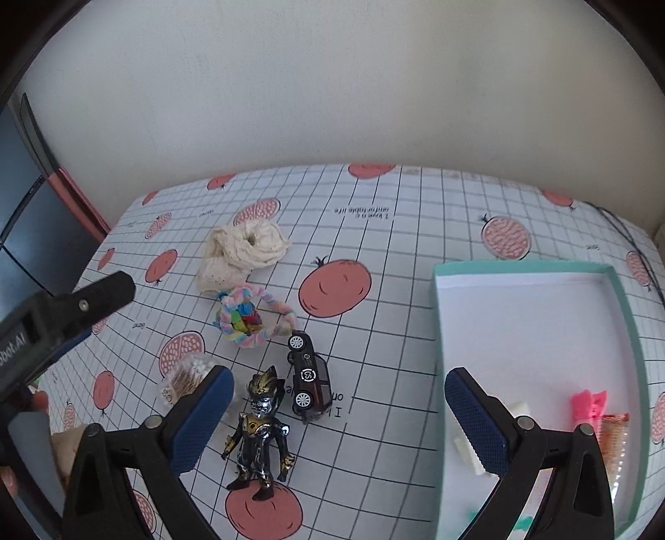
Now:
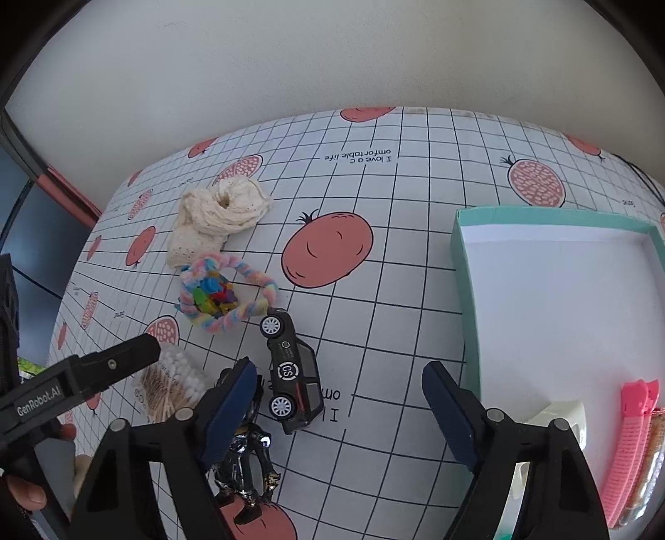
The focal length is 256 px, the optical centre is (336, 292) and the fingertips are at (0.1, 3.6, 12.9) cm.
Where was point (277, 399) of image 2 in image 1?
[300, 394]
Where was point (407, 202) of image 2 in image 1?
[399, 255]
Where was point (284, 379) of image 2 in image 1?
[306, 380]
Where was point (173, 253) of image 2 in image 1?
[205, 279]
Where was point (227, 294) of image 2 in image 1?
[256, 317]
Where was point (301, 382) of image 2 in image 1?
[317, 383]
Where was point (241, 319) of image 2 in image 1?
[269, 337]
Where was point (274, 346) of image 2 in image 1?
[298, 357]
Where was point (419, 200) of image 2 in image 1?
[408, 253]
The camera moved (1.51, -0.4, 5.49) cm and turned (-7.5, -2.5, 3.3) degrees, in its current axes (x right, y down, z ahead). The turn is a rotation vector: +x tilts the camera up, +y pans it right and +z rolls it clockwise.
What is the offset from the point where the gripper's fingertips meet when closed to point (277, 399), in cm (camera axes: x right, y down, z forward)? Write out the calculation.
In image 1: (300, 394)
Lens distortion: small
Without the rotation = (300, 394) rotated by (7.5, 2.5, -3.3) degrees = (317, 358)
Disparity in y = 358 - 399 = -41 px
Pixels from centre = 358 - 292 = 66 px
Depth = (focal length × move down - pixels from centre × move ahead) / disparity = (256 × (-0.4) - 66 × 5.49) / (-41) = (-102.4 - 362.34) / (-41) = -464.74 / (-41) = 11.3 cm
Right of the camera ≈ -2.8 cm
Down from the camera ≈ 5.1 cm
From the fingertips = (right, down, depth) - fingertips = (-2.8, 5.1, 11.3) - (0.1, 3.6, 12.9) = (-2.9, 1.5, -1.6) cm
Between the fingers? maybe
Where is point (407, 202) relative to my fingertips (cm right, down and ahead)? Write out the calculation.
In image 1: (399, 255)
Lens distortion: too large to triangulate
Estimated depth ≈ 18.1 cm
Right of the camera ≈ 5.4 cm
Down from the camera ≈ -6.8 cm
From the fingertips = (right, down, depth) - fingertips = (5.4, -6.8, 18.1) - (0.1, 3.6, 12.9) = (5.3, -10.4, 5.2) cm
Between the fingers? no
